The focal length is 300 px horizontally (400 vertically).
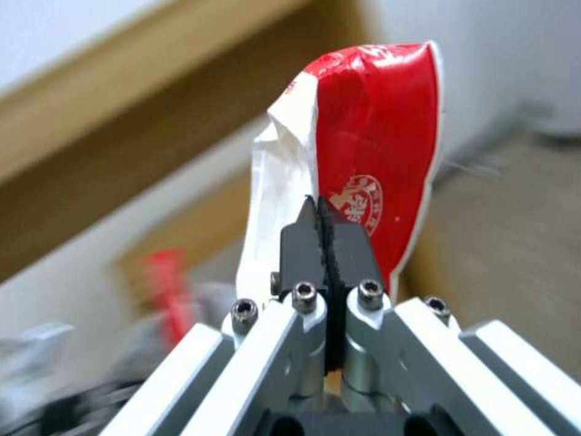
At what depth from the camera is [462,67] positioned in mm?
1376

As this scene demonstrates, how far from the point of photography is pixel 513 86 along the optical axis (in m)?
1.434

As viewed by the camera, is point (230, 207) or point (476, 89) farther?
point (476, 89)

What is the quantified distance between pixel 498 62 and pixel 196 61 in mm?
1471

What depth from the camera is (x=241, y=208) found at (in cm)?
65.0

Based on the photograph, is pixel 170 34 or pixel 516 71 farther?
pixel 516 71

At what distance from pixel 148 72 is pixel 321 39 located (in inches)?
17.73

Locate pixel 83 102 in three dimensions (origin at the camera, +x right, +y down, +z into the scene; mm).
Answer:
(-379, -159, 544)

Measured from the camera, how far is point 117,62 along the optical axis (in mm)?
546

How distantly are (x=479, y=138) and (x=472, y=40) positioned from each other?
0.344m

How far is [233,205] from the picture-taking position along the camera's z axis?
2.132 ft

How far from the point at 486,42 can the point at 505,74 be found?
0.160m

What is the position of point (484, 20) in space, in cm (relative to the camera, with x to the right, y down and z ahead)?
(89.5, -68.3, 136.1)

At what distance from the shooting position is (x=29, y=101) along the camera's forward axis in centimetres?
52.9

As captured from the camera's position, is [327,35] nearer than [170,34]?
No

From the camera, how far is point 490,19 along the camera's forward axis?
4.477ft

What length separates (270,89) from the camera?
86.1cm

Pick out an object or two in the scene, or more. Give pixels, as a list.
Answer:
- wrapper (363, 162)
